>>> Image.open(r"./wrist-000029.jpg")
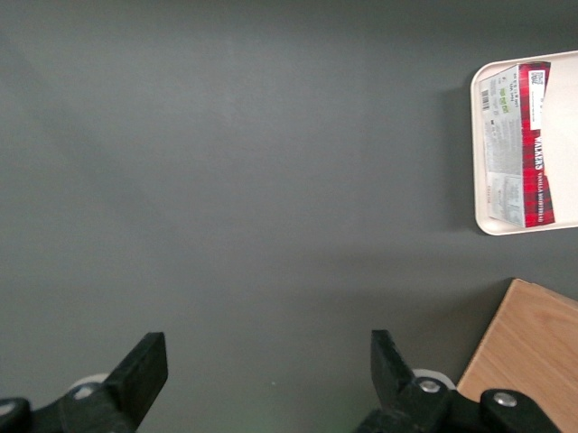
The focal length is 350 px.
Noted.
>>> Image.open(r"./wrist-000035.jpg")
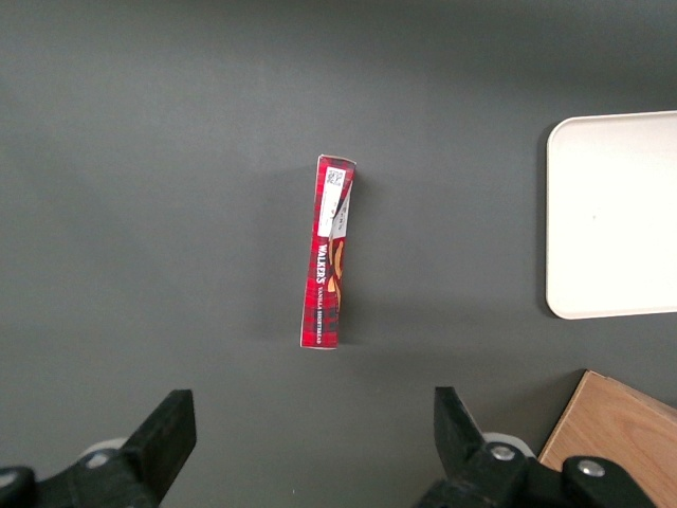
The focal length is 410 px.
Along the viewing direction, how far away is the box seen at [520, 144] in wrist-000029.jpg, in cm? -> 45.2 cm.
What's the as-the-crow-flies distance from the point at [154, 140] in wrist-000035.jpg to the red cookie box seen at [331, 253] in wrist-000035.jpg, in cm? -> Around 27.0 cm, point to point.
